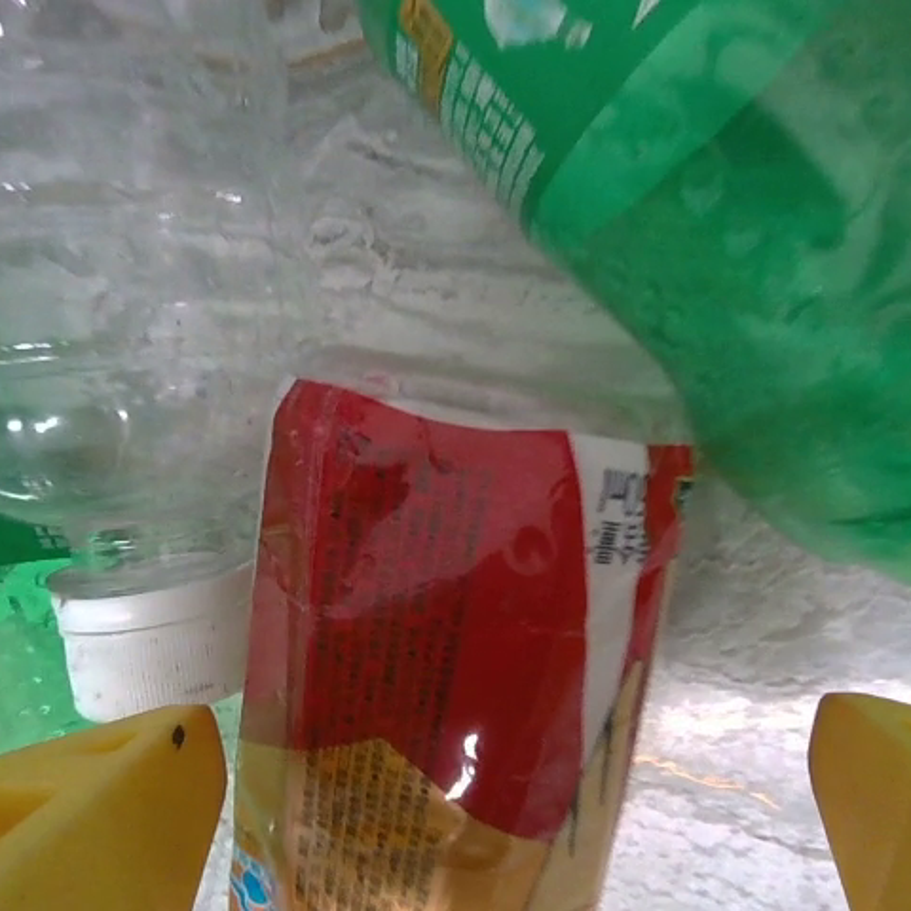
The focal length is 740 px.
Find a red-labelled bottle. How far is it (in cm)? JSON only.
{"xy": [448, 648], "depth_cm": 8.5}
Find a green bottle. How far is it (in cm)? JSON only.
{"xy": [790, 245], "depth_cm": 8.1}
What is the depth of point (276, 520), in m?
0.095
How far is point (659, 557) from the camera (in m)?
0.091
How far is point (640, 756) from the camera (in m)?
0.144
